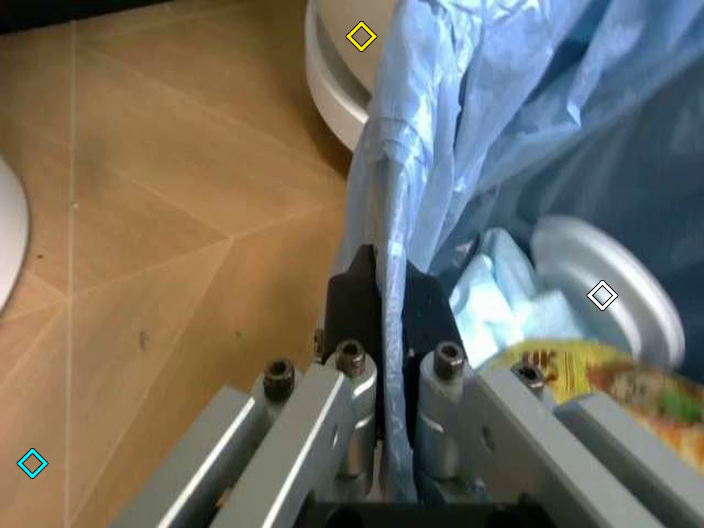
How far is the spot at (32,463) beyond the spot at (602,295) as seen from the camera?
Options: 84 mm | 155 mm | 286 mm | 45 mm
155 mm

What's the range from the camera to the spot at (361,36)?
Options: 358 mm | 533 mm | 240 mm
358 mm

